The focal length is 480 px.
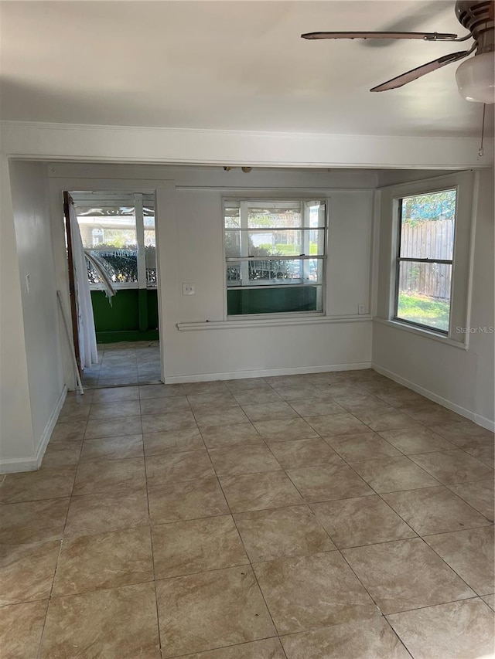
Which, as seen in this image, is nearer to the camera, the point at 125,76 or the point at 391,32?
the point at 391,32

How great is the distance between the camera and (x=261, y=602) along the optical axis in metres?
2.12

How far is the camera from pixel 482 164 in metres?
3.75

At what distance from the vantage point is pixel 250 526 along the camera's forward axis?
2670 mm

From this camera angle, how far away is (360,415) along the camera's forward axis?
434cm

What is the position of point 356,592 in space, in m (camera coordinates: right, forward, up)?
(0.49, 2.17, -1.19)

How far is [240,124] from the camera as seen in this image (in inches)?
123

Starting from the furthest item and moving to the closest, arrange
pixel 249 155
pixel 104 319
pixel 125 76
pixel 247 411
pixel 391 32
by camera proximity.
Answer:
pixel 104 319 → pixel 247 411 → pixel 249 155 → pixel 125 76 → pixel 391 32

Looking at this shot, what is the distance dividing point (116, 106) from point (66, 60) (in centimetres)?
67

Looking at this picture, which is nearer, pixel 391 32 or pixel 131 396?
pixel 391 32

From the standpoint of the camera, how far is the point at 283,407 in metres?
4.56

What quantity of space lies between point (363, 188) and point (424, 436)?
9.66 feet

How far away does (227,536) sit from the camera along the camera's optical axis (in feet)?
8.47

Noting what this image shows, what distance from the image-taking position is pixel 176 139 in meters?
3.20

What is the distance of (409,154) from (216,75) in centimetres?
195

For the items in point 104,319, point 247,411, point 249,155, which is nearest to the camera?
point 249,155

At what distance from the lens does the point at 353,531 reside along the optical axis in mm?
2613

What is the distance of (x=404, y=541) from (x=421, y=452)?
1170mm

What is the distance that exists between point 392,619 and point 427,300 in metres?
3.38

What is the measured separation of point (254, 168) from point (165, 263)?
1.37m

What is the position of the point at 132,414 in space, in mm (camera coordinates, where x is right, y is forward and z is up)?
(-1061, 4449, -786)

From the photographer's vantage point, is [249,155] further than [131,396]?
No

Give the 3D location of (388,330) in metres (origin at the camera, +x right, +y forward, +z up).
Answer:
(1.58, 5.41, -0.01)
